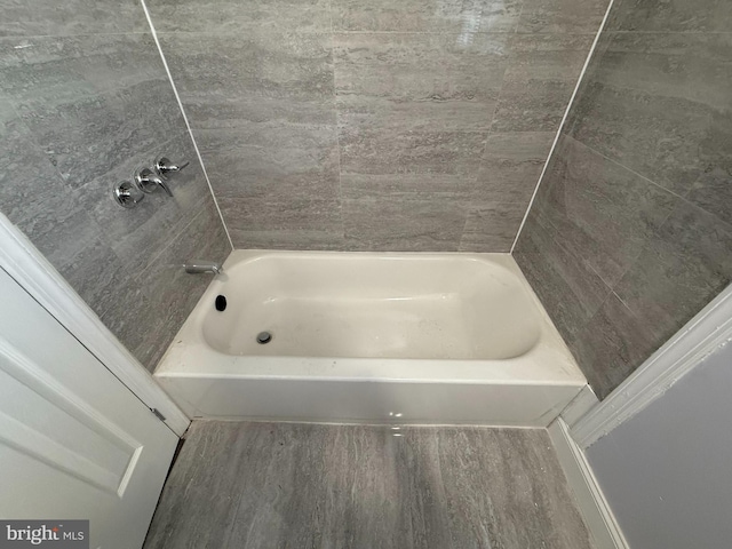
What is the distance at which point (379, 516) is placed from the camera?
2.90 ft

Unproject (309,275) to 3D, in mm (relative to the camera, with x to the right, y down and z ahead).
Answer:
(-287, 3, 1435)

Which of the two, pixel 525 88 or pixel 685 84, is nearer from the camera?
pixel 685 84

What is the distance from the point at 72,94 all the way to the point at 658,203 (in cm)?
137

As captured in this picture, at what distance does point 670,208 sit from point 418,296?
0.96 metres

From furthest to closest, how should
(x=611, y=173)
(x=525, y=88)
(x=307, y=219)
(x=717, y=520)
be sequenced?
(x=307, y=219), (x=525, y=88), (x=611, y=173), (x=717, y=520)

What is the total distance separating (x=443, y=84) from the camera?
948mm

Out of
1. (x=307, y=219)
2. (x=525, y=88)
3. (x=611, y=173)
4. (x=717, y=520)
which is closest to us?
(x=717, y=520)

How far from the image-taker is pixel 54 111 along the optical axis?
1.95 feet

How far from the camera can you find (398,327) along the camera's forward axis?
4.51 ft

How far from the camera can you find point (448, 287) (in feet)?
4.70

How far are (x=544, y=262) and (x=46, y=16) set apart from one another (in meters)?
1.53

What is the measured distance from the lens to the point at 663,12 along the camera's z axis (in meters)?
0.66

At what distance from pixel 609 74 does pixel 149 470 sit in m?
1.81

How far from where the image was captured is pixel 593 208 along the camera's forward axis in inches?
34.1

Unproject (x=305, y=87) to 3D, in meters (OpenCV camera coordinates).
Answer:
(-0.20, -0.64, 0.97)

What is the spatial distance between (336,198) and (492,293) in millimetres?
822

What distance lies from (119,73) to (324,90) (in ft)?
1.85

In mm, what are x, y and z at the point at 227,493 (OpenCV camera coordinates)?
(-454, 716, 926)

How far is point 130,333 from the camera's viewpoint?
794mm

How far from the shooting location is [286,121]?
1.03 metres

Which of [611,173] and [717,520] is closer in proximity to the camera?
[717,520]

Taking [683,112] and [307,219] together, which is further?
[307,219]
